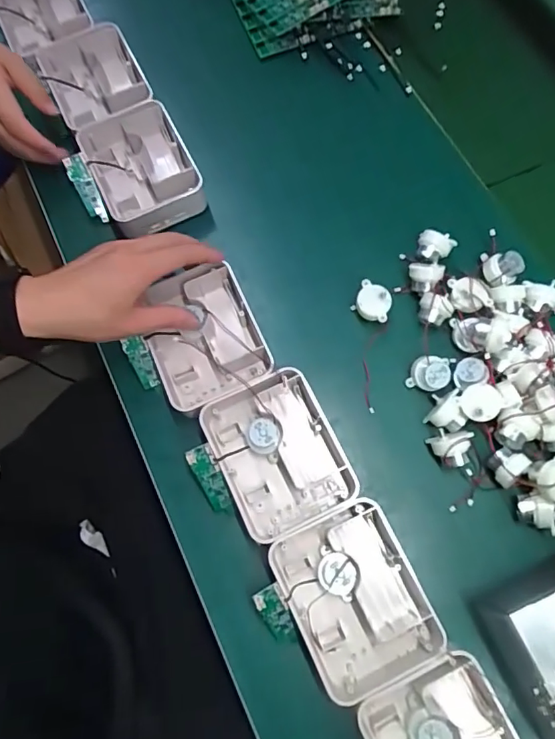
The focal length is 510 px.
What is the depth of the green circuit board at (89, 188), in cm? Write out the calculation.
Endpoints: (73, 154), (105, 223)
Actual span ≈ 8.0 cm
Span in the image = √((105 - 73)² + (223 - 154)²) = 76 px
Depth = focal length · actual span / span in the image = 510 · 8.0 / 76 = 53.7 cm
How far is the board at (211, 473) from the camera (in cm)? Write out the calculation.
Endpoints: (194, 447), (227, 511)
Actual span ≈ 6.2 cm
Span in the image = √((227 - 194)² + (511 - 447)²) = 72 px
Depth = focal length · actual span / span in the image = 510 · 6.2 / 72 = 43.9 cm
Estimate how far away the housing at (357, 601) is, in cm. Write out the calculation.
Endpoints: (314, 523), (396, 681)
Actual span ≈ 14.4 cm
Span in the image = √((396 - 314)² + (681 - 523)²) = 178 px
Depth = focal length · actual span / span in the image = 510 · 14.4 / 178 = 41.3 cm
